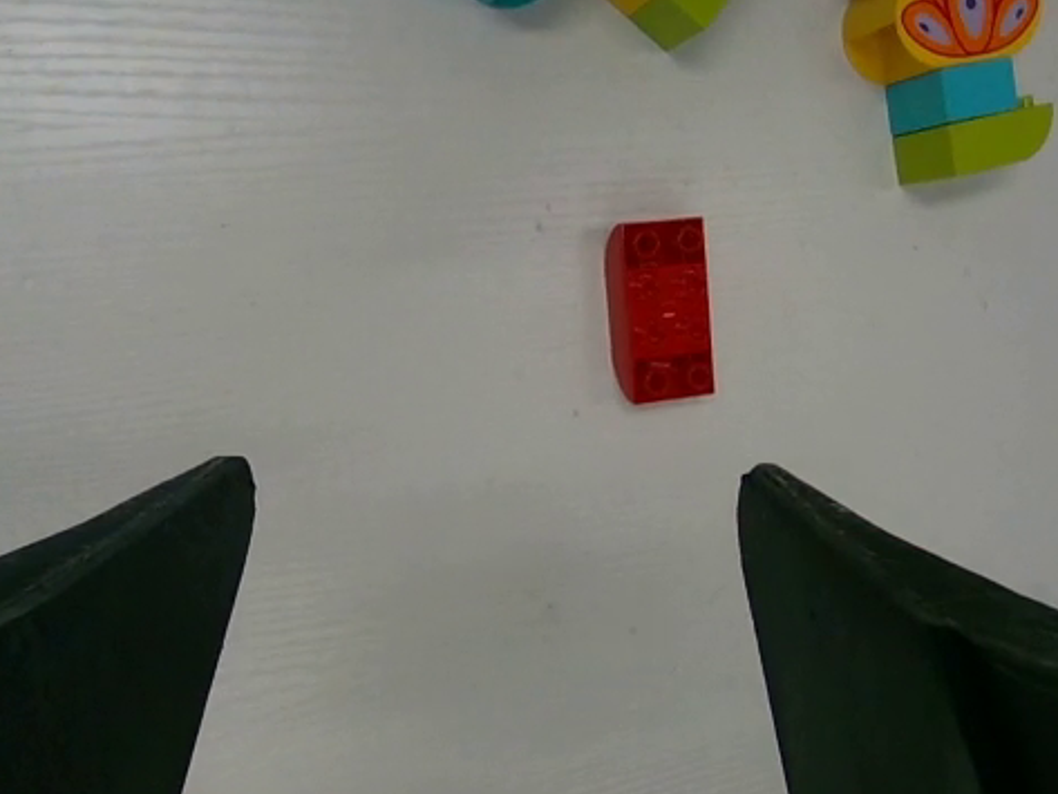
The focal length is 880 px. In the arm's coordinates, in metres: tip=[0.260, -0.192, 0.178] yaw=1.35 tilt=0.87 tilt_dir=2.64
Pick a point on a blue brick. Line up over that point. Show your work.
Blue brick: pixel (965, 92)
Where the gripper would land: (364, 405)
Offset right in the image ≈ 0.206 m
Offset up in the image ≈ 0.112 m
Image right, in the arm's axes = (cos(yaw), sin(yaw)) = (cos(1.35), sin(1.35)) = (0.219, 0.976)
Image up, in the arm's axes = (-sin(yaw), cos(yaw)) = (-0.976, 0.219)
Move = offset right · image right + offset up · image up = 0.206 · (0.219, 0.976) + 0.112 · (-0.976, 0.219) = (-0.064, 0.226) m
Goal = tip + move = (0.260, -0.192) + (-0.064, 0.226) = (0.196, 0.034) m
Distance to move = √((-0.064)² + 0.226²) = 0.235 m
Lined up before the move (within 0.02 m)? 0.235 ≥ 0.02, so no
